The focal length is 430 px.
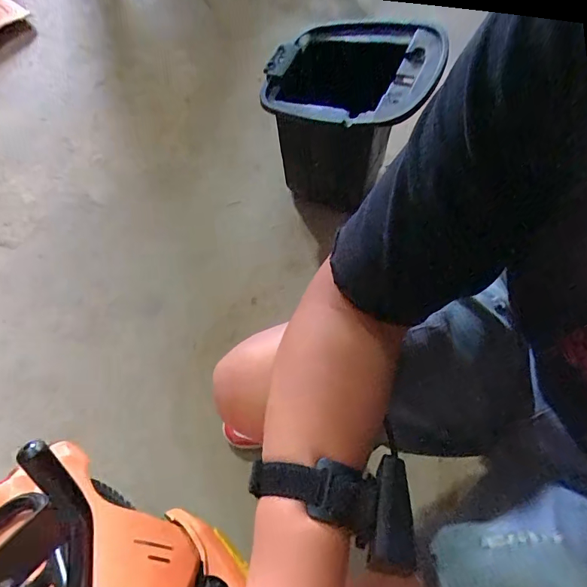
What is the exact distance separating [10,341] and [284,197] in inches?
28.44

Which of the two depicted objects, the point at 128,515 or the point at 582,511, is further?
the point at 128,515

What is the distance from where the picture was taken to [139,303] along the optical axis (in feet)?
3.343

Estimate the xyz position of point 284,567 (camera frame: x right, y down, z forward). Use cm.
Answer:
(-0.5, 16.0, 24.8)

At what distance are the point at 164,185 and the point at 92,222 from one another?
0.219 metres

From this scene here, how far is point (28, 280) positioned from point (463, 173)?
3.470 feet

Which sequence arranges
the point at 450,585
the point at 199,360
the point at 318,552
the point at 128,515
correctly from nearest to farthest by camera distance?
the point at 318,552 < the point at 450,585 < the point at 128,515 < the point at 199,360

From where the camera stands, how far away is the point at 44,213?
3.572 ft

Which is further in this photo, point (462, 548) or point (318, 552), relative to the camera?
point (462, 548)

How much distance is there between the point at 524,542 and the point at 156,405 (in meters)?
0.728

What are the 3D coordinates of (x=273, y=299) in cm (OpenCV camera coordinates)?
(-4.6, 1.5, 98.6)

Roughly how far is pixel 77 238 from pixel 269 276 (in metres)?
0.567

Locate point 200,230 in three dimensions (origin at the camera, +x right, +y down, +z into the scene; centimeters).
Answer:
(-30.3, -20.5, 139.1)

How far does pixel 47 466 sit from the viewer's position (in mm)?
288

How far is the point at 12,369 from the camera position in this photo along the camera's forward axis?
91.0 centimetres

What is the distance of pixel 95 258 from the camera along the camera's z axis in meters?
1.107

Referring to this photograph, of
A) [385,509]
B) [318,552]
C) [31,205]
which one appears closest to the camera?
[318,552]

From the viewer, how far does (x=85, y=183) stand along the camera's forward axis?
1.021 metres

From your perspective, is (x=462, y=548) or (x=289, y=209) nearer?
(x=462, y=548)

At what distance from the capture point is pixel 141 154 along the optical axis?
3.250 feet

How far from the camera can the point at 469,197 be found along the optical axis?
0.945ft

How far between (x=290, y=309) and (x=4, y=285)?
670 mm

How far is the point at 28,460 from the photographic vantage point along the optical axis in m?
0.281
